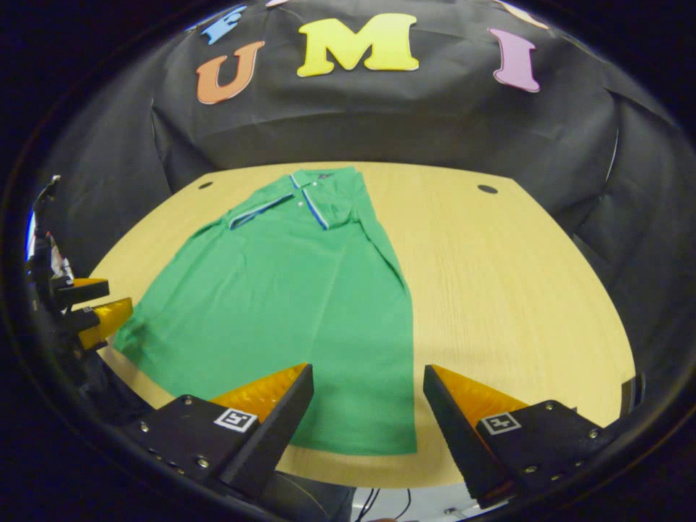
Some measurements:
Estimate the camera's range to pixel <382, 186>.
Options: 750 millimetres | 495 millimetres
495 millimetres
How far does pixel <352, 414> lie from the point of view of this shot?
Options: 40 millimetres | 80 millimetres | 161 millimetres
161 millimetres
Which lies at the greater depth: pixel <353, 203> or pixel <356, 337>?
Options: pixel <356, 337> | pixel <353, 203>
pixel <353, 203>
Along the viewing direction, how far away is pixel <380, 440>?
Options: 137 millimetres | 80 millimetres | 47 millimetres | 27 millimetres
137 millimetres
